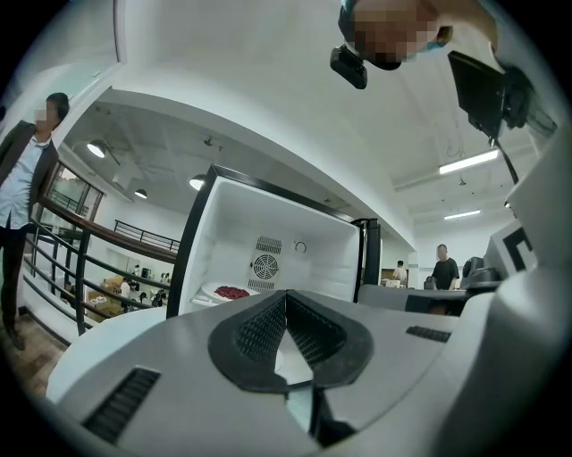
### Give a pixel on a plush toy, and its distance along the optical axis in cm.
I can't see the plush toy here.

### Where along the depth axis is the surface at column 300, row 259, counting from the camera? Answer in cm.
48.2 cm from the camera.

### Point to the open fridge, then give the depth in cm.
column 267, row 240, 45.0 cm

